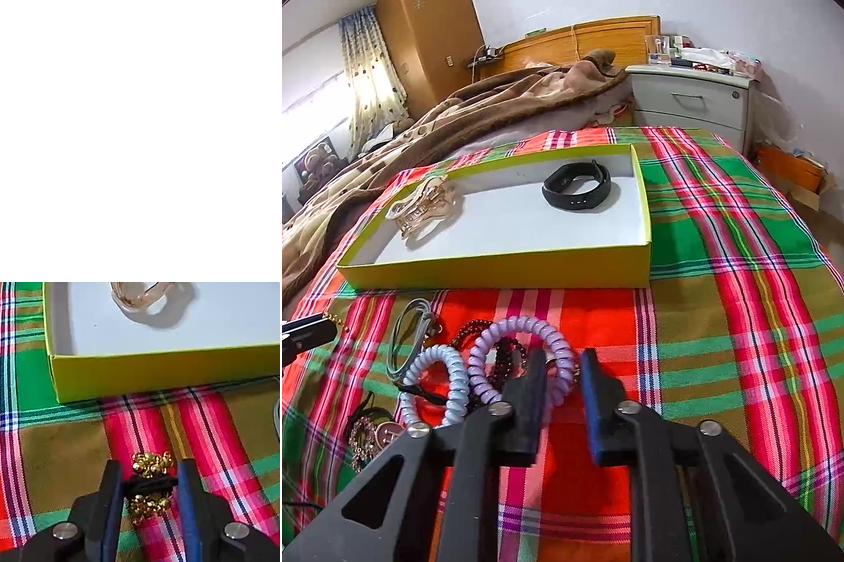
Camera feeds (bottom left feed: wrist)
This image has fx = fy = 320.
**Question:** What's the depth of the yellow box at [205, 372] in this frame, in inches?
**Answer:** about 6.5 in

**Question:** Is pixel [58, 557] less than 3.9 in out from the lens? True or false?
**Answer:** true

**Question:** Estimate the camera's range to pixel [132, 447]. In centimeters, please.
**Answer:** about 15.5 cm

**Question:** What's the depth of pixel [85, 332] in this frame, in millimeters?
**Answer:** about 193 mm

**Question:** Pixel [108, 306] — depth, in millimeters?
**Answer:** about 208 mm

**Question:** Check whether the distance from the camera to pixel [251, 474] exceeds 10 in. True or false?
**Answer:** false

